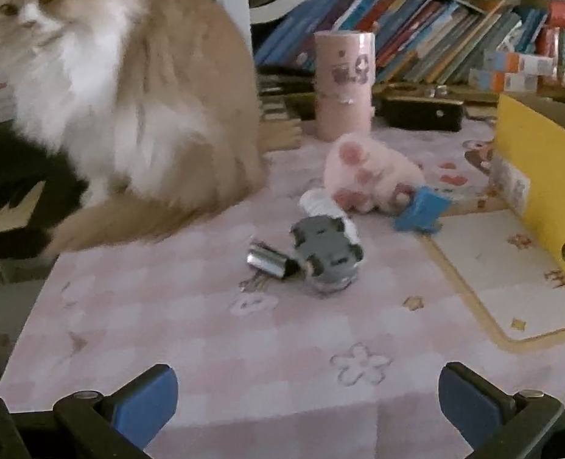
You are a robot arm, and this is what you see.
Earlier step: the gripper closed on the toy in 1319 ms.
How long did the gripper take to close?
The gripper took 1319 ms to close.
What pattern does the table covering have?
Pink and white checks
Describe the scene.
A fluffy orange and cream cat sits at the left of a table with a pale pink covering. Small items, including a grey toy car and a pink plush toy, lie near the middle, with a yellow box at the right. A row of leaning books and a pink cylinder are at the back, and two gripper fingers show at the bottom.
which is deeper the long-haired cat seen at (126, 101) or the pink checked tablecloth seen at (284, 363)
the long-haired cat
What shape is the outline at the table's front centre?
A flower
